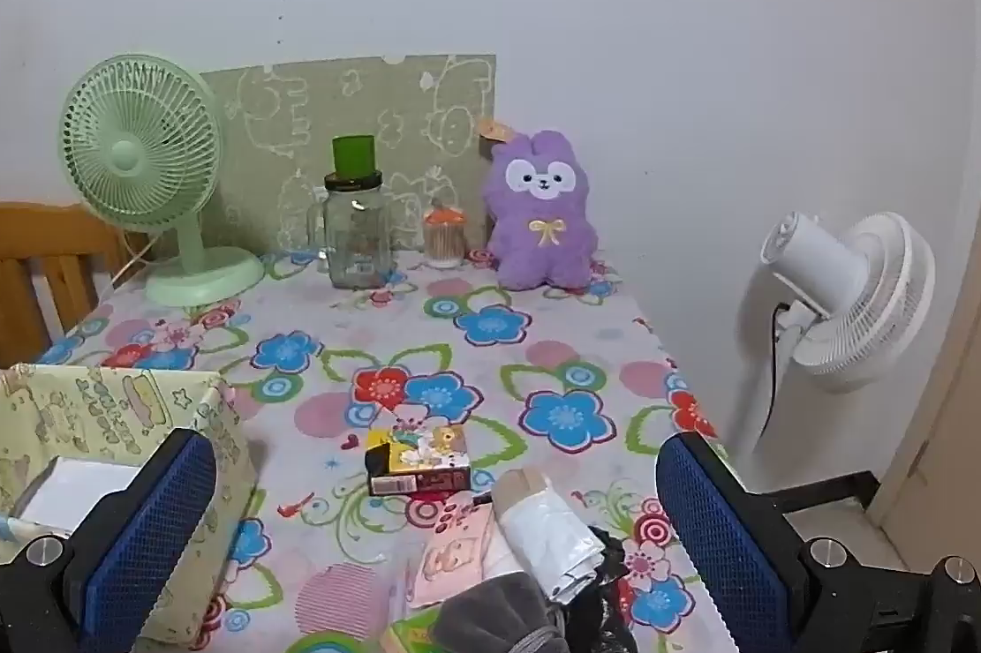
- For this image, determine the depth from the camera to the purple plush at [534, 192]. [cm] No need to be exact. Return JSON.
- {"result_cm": 66}
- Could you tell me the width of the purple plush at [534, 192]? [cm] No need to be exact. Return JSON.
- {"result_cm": 12}
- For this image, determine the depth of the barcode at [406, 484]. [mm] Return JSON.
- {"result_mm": 355}
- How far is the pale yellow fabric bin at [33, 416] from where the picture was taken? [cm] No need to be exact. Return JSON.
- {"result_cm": 34}
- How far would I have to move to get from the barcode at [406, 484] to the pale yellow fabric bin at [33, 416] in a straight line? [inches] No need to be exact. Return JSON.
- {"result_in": 12}
